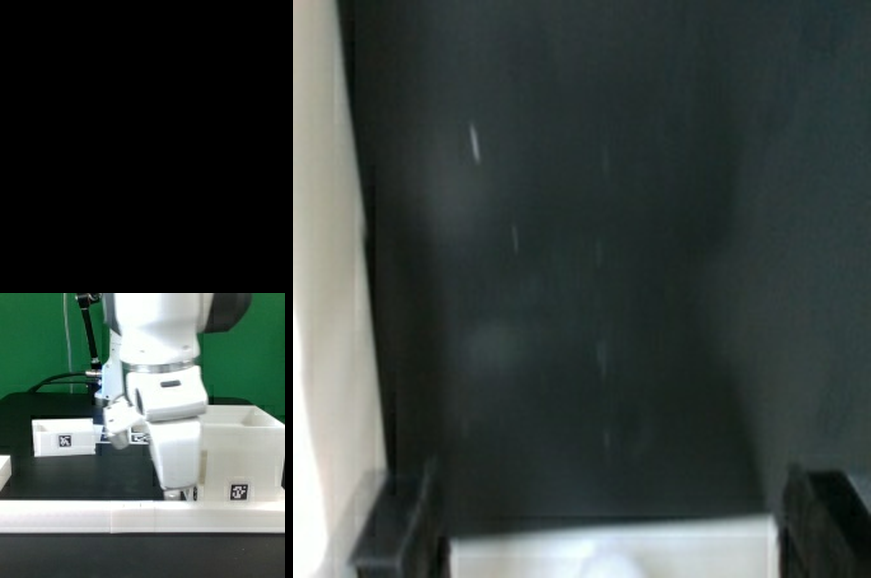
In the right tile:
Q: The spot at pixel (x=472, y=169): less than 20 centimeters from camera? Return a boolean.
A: True
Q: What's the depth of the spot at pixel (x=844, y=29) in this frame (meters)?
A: 0.094 meters
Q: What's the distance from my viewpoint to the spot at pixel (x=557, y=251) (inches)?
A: 3.9 inches
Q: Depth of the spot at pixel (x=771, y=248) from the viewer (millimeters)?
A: 106 millimeters
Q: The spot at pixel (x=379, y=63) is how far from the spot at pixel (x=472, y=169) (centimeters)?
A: 2.1 centimeters
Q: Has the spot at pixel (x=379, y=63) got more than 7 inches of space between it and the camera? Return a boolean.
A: False
